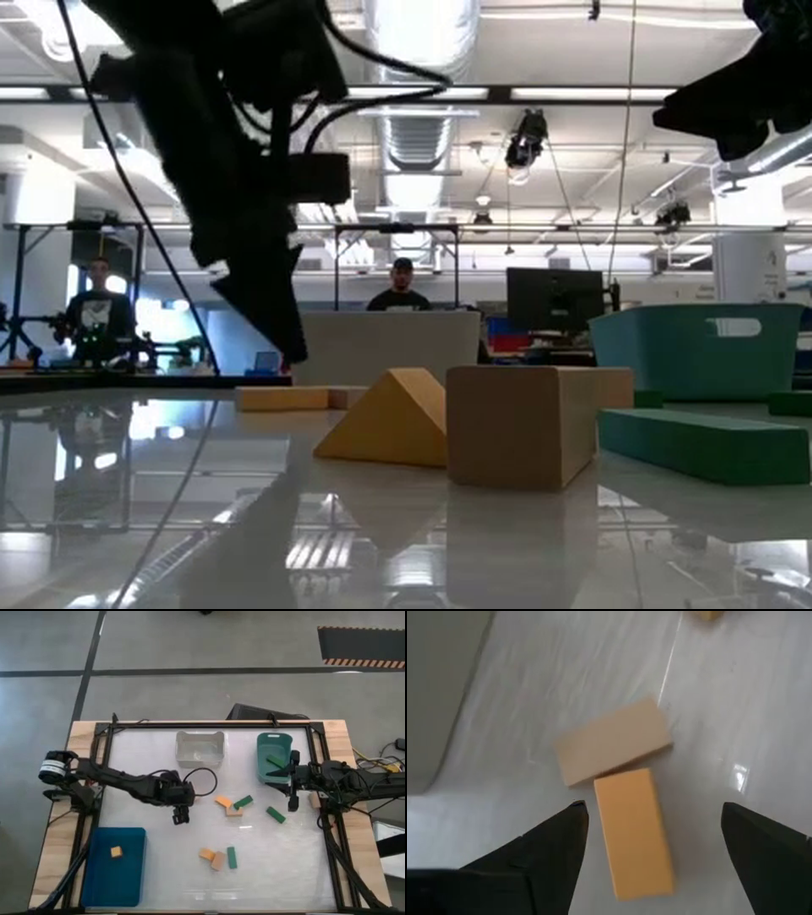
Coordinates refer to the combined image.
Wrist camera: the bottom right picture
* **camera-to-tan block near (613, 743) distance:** 14 centimetres
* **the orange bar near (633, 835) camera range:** 13 centimetres
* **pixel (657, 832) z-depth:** 13 centimetres
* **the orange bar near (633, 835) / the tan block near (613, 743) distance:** 5 centimetres
